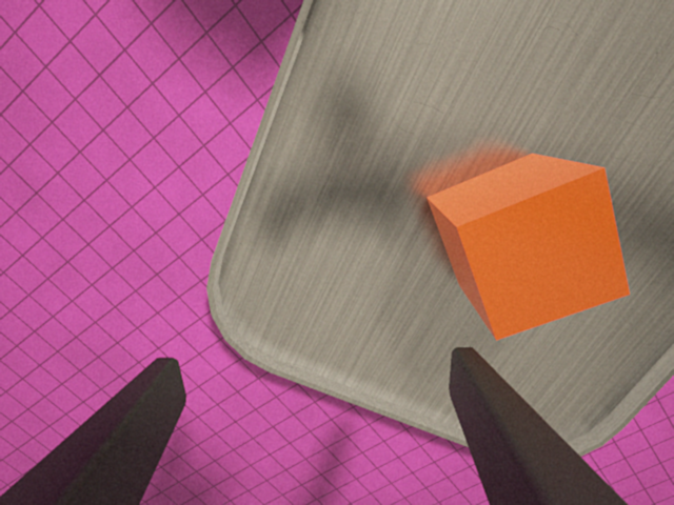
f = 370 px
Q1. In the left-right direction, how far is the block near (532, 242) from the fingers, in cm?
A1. Approximately 6.1 centimeters to the right.

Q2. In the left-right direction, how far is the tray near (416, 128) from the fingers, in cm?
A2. Approximately 3.5 centimeters to the right.

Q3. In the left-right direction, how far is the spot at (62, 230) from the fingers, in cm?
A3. Approximately 10.8 centimeters to the left.

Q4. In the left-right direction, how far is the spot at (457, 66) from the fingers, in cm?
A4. Approximately 4.7 centimeters to the right.

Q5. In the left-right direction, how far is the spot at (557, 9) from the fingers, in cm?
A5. Approximately 7.8 centimeters to the right.

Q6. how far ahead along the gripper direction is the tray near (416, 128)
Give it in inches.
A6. The tray near (416, 128): 2.4 inches.

